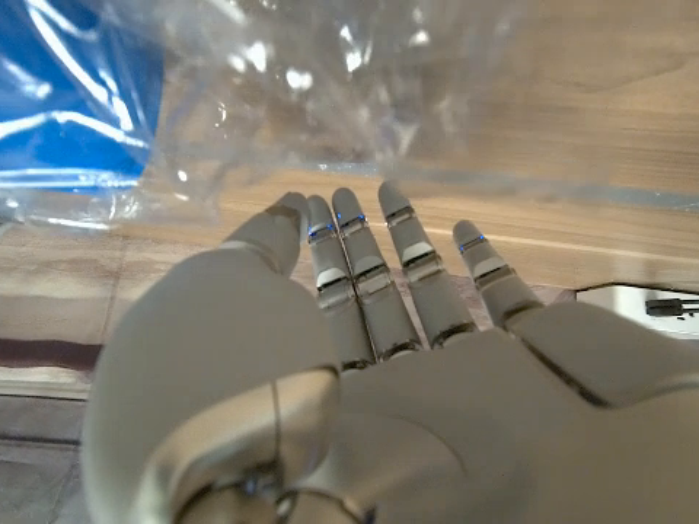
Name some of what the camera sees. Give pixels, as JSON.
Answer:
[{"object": "bowl", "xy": [19, 102]}]

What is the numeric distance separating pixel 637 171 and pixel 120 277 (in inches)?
22.60

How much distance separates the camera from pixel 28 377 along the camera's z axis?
0.436 meters

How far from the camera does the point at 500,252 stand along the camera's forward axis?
1.113 feet

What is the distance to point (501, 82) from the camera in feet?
0.433

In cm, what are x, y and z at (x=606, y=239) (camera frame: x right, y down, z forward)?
(21.5, -1.7, 27.5)

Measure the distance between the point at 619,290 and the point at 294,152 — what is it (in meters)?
0.418

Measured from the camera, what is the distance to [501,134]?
0.163 meters

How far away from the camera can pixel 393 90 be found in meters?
0.143

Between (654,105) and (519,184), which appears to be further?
(519,184)

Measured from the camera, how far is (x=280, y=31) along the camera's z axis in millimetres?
119

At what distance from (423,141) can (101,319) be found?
0.500m

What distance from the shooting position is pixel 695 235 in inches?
9.67

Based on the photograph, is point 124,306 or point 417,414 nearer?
point 417,414

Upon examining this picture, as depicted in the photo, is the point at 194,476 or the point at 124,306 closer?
the point at 194,476

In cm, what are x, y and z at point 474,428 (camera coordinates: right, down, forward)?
(2.1, 2.6, 5.4)

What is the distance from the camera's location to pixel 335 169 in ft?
0.704

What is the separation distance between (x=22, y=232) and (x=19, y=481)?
31.8 centimetres
